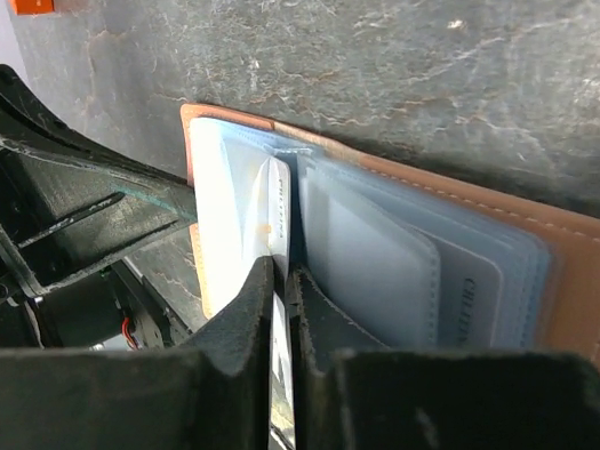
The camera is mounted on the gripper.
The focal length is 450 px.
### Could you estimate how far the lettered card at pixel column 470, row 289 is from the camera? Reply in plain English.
I'd estimate 3.6 inches.

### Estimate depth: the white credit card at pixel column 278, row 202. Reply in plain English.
Its depth is about 5.4 inches.

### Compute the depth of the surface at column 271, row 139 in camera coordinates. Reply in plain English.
5.5 inches, roughly.

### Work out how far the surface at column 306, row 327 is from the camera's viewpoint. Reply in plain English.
3.6 inches.

